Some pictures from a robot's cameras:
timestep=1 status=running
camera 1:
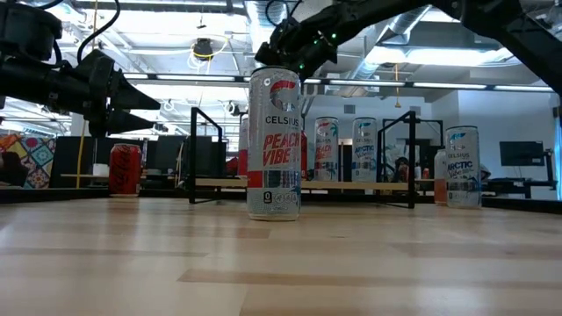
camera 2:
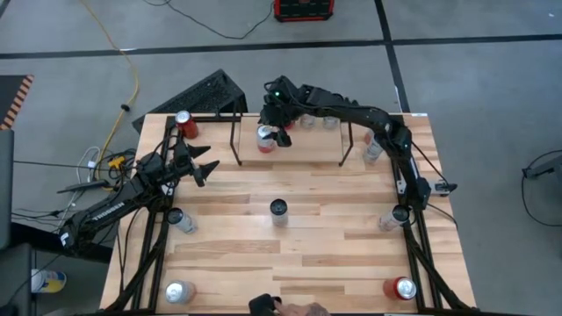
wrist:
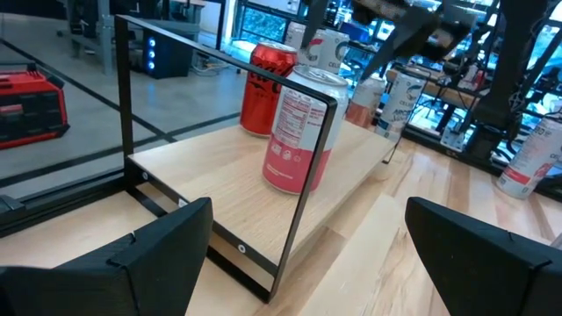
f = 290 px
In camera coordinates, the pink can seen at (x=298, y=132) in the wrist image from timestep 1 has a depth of 0.284 m.
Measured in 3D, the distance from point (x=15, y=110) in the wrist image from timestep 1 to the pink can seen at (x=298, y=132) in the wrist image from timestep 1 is 1.918 m.
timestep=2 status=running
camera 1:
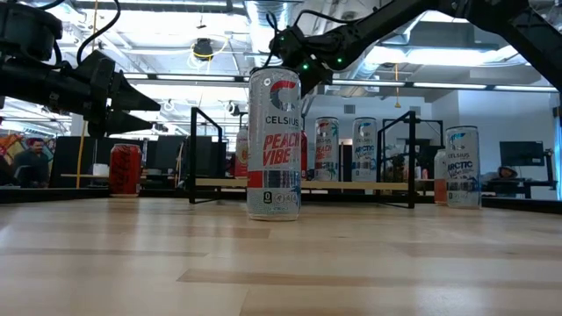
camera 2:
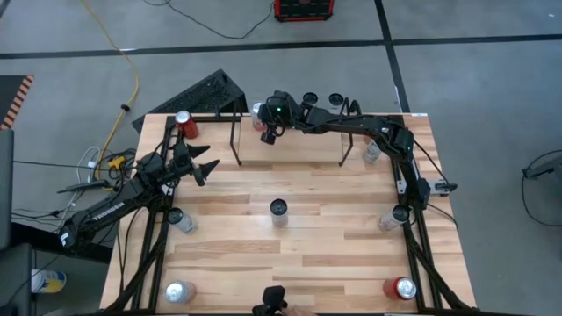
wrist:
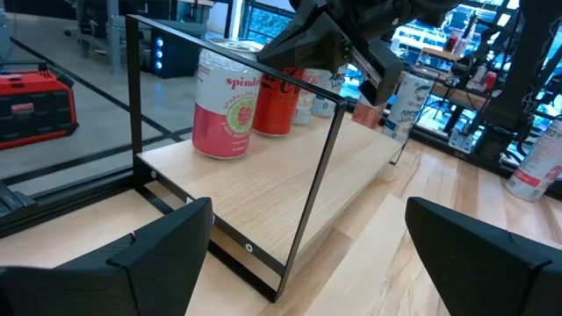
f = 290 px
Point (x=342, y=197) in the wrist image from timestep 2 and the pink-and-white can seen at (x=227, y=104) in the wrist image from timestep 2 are 0.166 m apart.
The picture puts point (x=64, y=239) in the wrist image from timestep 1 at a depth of 0.251 m.
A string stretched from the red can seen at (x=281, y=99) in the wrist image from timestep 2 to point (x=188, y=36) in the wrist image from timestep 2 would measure 0.179 m.
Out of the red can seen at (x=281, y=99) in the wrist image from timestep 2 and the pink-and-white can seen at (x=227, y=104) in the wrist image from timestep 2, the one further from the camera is the red can.
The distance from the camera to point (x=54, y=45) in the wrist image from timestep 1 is 2.933 m.
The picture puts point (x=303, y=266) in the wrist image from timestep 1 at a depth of 0.294 m.
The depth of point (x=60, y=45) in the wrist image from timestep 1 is 2.973 m.
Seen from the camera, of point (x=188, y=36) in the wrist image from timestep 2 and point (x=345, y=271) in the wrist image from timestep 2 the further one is point (x=345, y=271) in the wrist image from timestep 2.
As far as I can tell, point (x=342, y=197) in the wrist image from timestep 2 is 0.331 m from the camera.
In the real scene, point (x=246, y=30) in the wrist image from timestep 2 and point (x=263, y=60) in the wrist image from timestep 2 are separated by 4.356 m, point to point.
